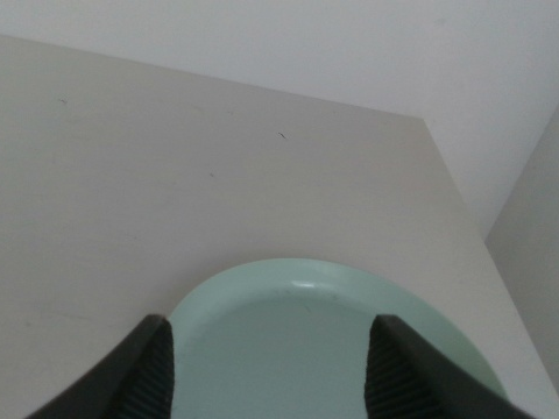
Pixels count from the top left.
the point at column 409, row 205 depth value (centimeters)	47
the point at column 154, row 279 range from camera (centimeters)	33
lens-to-point at column 278, row 324 distance (centimeters)	31
depth margin the point at column 128, row 225 over the point at column 26, row 310 (centimeters)	8
the point at column 440, row 122 camera distance (centimeters)	65
camera-to-point at column 313, row 398 distance (centimeters)	28
Distance (the point at column 440, row 122, the point at column 313, row 398) (centimeters)	46
